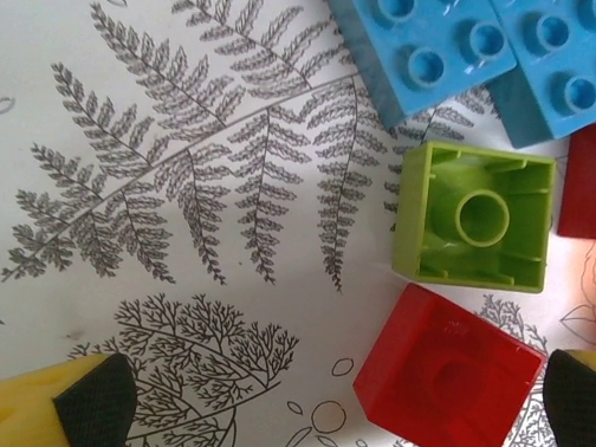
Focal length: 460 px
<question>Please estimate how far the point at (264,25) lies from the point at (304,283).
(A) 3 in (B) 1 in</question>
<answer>(A)</answer>
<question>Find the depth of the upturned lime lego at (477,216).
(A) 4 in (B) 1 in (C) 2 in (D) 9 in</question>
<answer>(A)</answer>
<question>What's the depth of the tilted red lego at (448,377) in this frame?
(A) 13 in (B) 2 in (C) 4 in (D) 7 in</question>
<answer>(C)</answer>
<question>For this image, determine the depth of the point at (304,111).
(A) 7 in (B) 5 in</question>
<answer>(B)</answer>
